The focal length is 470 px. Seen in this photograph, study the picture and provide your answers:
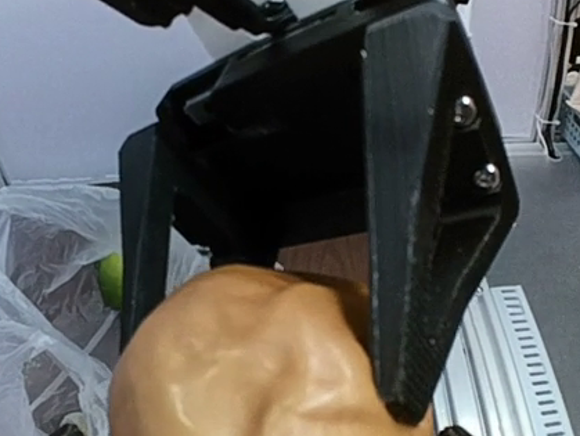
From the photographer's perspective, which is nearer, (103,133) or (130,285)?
(130,285)

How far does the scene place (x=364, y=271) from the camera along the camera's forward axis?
531 millimetres

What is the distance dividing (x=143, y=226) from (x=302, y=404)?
7.3cm

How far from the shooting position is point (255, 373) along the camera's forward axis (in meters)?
0.07

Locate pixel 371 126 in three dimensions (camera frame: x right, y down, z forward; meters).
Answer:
(0.016, -0.017, 0.088)

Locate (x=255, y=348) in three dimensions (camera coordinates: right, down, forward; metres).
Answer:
(-0.005, 0.020, 0.071)

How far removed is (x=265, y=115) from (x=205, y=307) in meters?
0.06

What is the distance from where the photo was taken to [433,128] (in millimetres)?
81

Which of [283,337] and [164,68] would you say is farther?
[164,68]

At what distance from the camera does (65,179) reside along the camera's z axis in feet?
2.60

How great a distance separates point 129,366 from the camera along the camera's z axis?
7.5cm

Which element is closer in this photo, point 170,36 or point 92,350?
point 92,350

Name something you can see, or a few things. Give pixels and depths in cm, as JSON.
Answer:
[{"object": "fruit", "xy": [266, 402], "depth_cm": 6.5}, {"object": "bag", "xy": [24, 325], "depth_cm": 20.4}]

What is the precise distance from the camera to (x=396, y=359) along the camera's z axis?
0.07 metres

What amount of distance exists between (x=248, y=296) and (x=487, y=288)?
0.47m

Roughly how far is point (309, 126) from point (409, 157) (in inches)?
1.96

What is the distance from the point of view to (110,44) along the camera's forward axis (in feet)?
2.14

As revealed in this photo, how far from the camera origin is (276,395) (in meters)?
0.07
